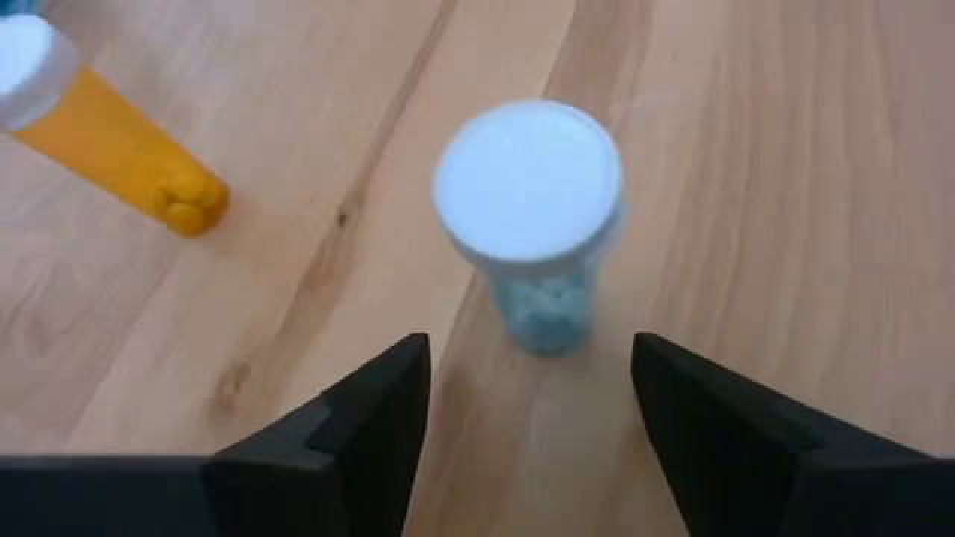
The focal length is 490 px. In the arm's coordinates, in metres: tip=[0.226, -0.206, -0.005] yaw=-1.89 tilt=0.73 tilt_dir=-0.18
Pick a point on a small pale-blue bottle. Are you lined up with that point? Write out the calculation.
Small pale-blue bottle: at (531, 224)
Spot straight below the gripper: (526, 358)
Error right in the picture ~ 0.004 m
Error up in the picture ~ 0.008 m
Picture right, in the arm's axes = (cos(yaw), sin(yaw)) = (cos(-1.89), sin(-1.89)) = (-0.314, -0.949)
Picture up, in the arm's axes = (-sin(yaw), cos(yaw)) = (0.949, -0.314)
Move = error right * picture right + error up * picture up = 0.004 * (-0.314, -0.949) + 0.008 * (0.949, -0.314) = (0.006, -0.006) m
New position = tip + move = (0.226, -0.206) + (0.006, -0.006) = (0.232, -0.212) m
Length of the move = sqrt(0.006**2 + (-0.006)**2) = 0.008 m
Lined up (within 0.02 m)? 0.008 < 0.02, so yes
